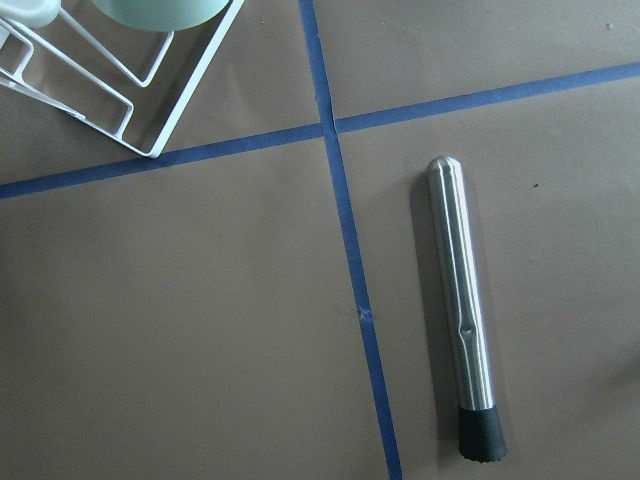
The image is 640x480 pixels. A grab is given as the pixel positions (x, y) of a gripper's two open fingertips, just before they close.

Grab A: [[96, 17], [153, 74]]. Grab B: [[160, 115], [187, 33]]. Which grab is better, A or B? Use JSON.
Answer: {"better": "A", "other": "misses"}

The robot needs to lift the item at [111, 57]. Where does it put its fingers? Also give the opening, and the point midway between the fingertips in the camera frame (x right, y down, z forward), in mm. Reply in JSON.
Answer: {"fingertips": [[87, 38], [145, 61]], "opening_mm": 38, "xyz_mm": [-125, -118, 284]}

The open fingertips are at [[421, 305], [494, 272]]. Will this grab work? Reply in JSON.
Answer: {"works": true}

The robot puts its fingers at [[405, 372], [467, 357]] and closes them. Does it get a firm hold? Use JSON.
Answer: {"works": false, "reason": "finger_hits_object"}

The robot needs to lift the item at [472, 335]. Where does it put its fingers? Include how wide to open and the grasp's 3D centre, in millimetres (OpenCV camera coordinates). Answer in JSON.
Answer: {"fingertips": [[428, 309], [489, 301]], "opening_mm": 44, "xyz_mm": [98, 44, 328]}

